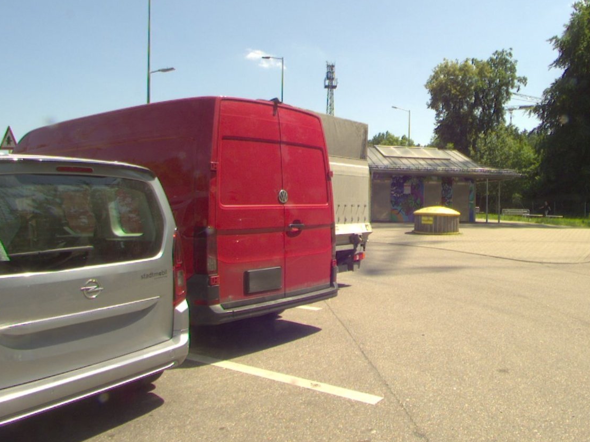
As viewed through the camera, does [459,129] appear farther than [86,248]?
Yes

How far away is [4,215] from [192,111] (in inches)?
86.6

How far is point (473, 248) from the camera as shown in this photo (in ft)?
52.2

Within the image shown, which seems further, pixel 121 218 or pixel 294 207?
pixel 294 207

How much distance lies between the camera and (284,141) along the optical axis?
5.62 metres

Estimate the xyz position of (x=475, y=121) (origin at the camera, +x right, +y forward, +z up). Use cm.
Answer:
(2191, 6054, 1160)

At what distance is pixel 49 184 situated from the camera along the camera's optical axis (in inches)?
135

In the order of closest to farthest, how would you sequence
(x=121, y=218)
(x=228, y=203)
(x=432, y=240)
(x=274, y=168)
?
(x=121, y=218)
(x=228, y=203)
(x=274, y=168)
(x=432, y=240)

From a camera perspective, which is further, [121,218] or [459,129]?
[459,129]

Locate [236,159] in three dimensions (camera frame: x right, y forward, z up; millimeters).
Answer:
(-565, 5196, 577)

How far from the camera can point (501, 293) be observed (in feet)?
27.1

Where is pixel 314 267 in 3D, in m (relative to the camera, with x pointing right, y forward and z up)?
(0.24, 5.95, -0.51)

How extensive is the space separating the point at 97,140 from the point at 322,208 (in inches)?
110

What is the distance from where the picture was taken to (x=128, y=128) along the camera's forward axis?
607 centimetres

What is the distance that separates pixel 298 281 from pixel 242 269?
2.52 ft

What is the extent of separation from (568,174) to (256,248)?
50300mm

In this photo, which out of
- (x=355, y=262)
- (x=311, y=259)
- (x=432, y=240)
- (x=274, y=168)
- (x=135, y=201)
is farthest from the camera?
(x=432, y=240)

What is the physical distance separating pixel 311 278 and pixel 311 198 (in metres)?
0.87

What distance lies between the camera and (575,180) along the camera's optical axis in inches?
1876

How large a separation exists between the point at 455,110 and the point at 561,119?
1556cm

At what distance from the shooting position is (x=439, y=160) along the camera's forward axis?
29825 mm

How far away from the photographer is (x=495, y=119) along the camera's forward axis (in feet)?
204

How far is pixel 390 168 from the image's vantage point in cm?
2711
